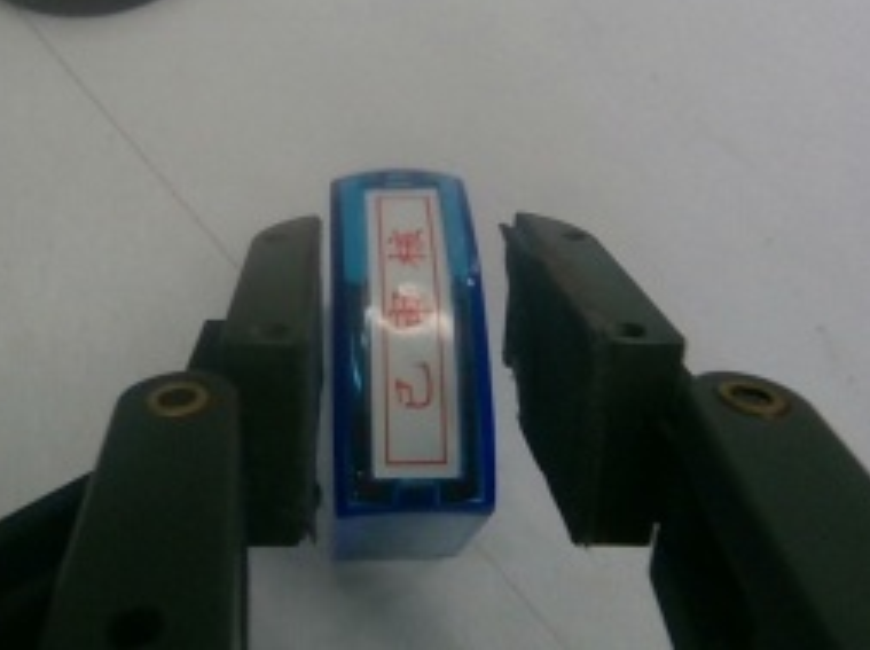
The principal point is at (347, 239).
Prompt: Hey, could you tell me where the red-lettered white label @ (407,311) sits relative to the gripper camera? Give me x, y, z in cm, with the axes defined as x right, y forward, z up.
Response: 0.7, 8.4, -0.8

